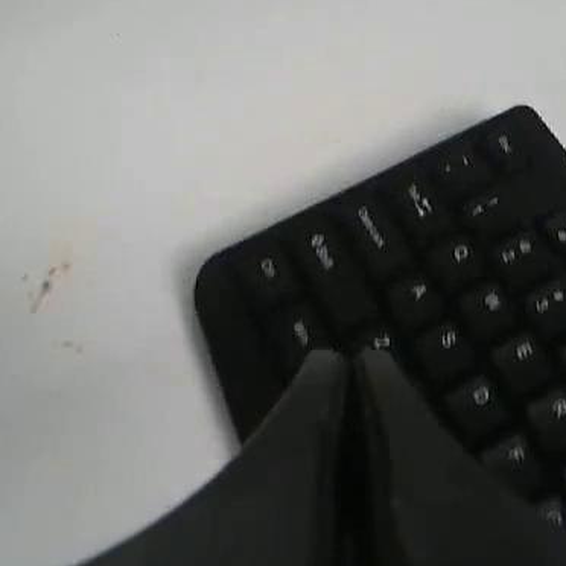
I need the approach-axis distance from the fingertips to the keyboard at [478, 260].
~5.0 inches
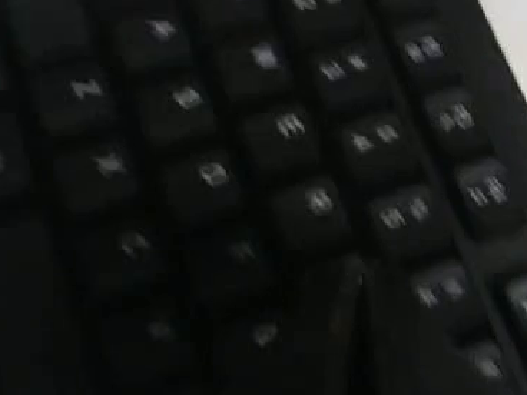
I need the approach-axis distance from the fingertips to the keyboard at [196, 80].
~1.9 inches
